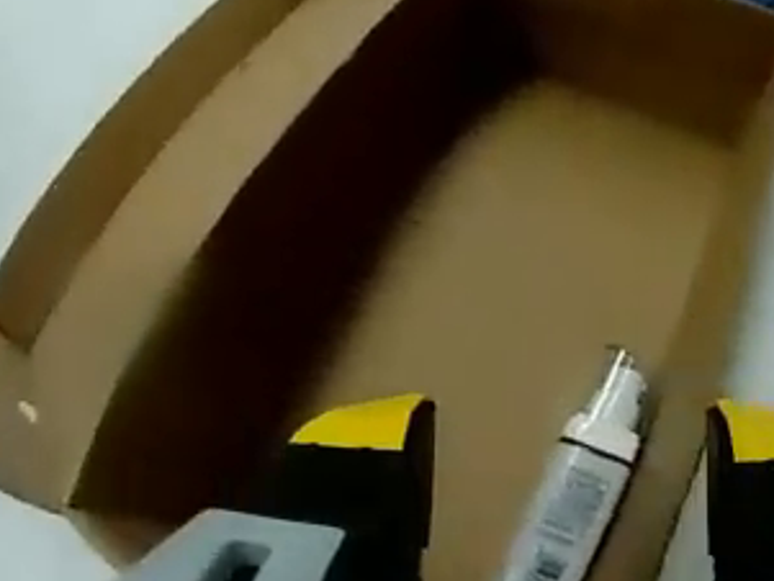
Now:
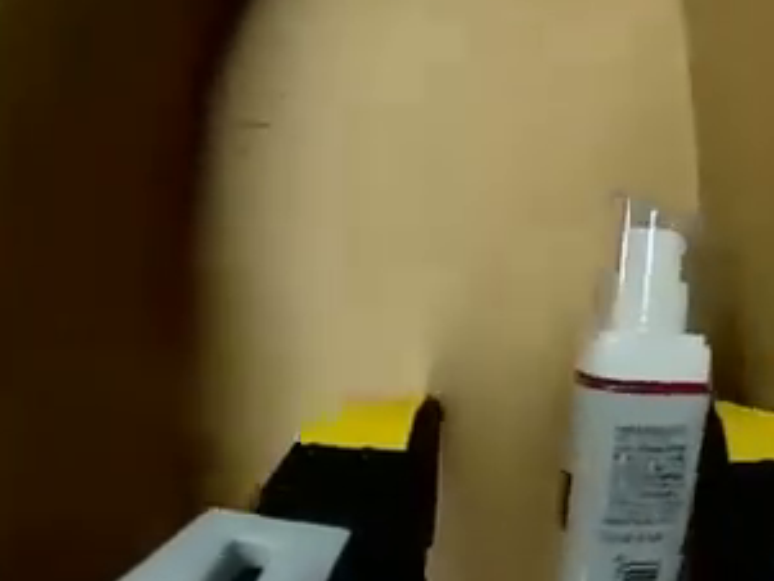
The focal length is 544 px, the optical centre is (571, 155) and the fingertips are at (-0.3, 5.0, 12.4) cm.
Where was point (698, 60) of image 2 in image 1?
[698, 283]
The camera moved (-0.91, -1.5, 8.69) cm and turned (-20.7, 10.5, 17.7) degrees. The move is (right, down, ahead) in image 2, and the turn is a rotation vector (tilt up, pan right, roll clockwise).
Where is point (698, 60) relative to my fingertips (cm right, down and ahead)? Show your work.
Same point in image 1: (698, 283)
Lens distortion: too large to triangulate
Depth ≈ 15.4 cm
Right of the camera ≈ 3.7 cm
Down from the camera ≈ -2.8 cm
From the fingertips = (right, down, depth) - fingertips = (3.7, -2.8, 15.4) - (-0.3, 5.0, 12.4) = (4.0, -7.8, 3.0) cm
Between the fingers? no
